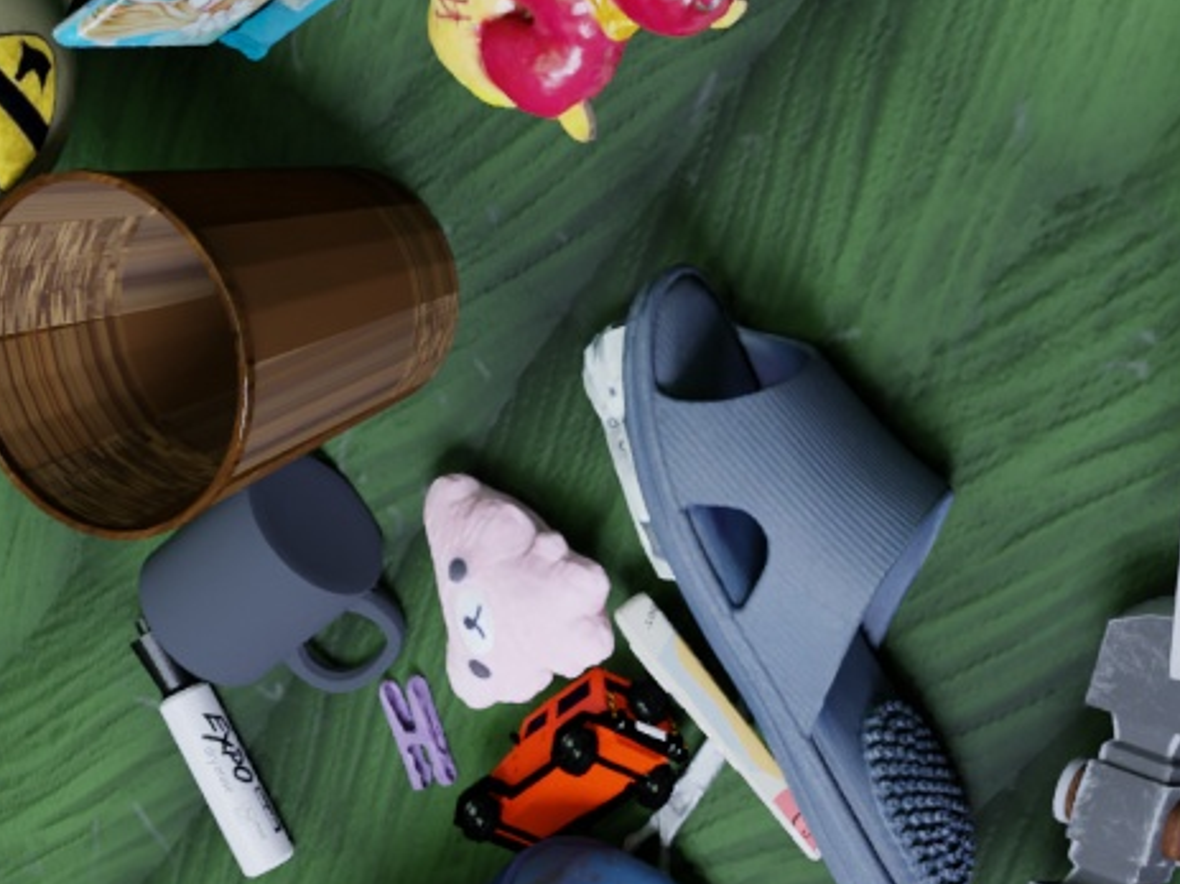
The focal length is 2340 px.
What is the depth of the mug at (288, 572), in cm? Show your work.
Edges: (138, 609), (403, 609)
Real size across the line of sight ≈ 11.2 cm
Size in pixels = 403 - 138 = 265 px
Depth = focal length × real size / size in pixels = 2340 × 11.2 / 265 = 98.9 cm
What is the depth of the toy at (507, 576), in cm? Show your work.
Edges: (476, 478), (476, 710)
Real size across the line of sight ≈ 9.2 cm
Size in pixels = 710 - 478 = 232 px
Depth = focal length × real size / size in pixels = 2340 × 9.2 / 232 = 92.8 cm
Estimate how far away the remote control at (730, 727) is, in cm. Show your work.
Edges: (622, 604), (822, 854)
Real size across the line of sight ≈ 12.2 cm
Size in pixels = √((822 - 622)² + (854 - 604)²) = 320 px
Depth = focal length × real size / size in pixels = 2340 × 12.2 / 320 = 89.2 cm
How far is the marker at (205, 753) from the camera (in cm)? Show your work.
Edges: (147, 629), (269, 874)
Real size across the line of sight ≈ 12.4 cm
Size in pixels = √((269 - 147)² + (874 - 629)²) = 274 px
Depth = focal length × real size / size in pixels = 2340 × 12.4 / 274 = 105.9 cm
